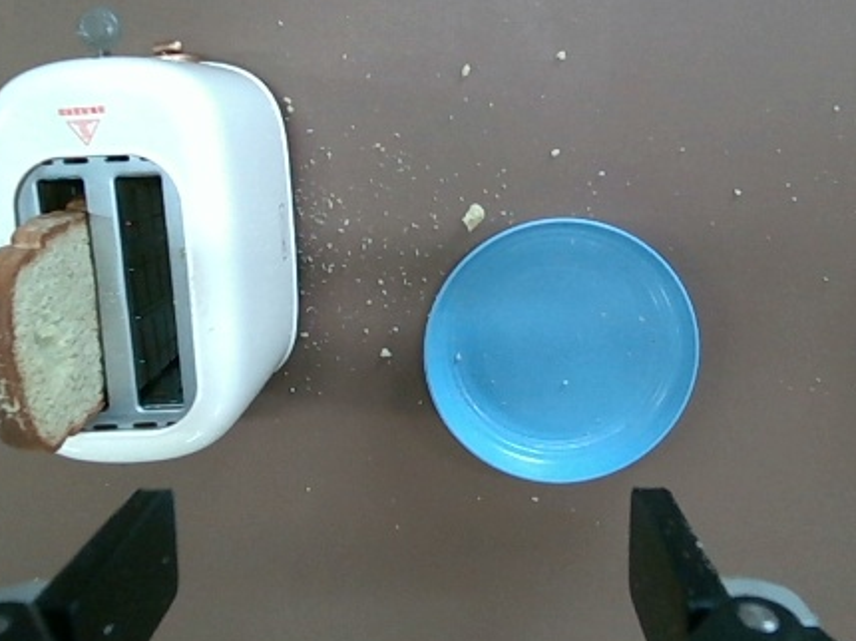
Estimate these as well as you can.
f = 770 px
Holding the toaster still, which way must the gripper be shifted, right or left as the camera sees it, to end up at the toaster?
Left.
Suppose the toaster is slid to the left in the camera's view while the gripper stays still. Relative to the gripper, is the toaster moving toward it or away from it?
Away from it.
